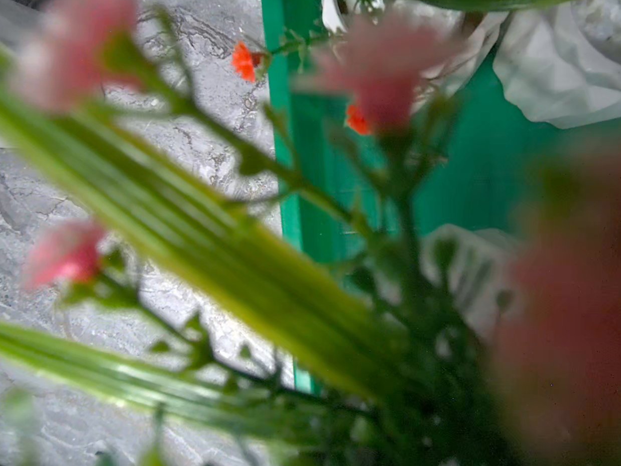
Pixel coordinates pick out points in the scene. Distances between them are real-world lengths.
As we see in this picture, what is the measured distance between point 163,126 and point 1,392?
0.844 ft

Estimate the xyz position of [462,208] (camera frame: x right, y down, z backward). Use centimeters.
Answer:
(10.4, -1.6, -21.5)

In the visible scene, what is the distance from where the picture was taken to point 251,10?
9.31 inches

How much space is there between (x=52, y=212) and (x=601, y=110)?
1.238ft

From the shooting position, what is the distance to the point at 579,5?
0.384 ft

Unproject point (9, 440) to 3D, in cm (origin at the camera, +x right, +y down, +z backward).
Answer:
(-25.0, 16.3, -34.5)

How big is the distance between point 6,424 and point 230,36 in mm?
356

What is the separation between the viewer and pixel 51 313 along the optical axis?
12.38 inches

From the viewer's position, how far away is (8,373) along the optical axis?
0.33 meters

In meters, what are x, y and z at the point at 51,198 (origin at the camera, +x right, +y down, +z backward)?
(-0.198, -0.027, -0.300)

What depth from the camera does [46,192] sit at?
300 millimetres

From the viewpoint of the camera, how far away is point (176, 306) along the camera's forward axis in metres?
0.28

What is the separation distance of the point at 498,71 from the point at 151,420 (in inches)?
13.79

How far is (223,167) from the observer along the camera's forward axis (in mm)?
258

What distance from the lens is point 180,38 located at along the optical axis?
253 millimetres

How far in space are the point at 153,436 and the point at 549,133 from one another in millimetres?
361

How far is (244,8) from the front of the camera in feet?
0.78
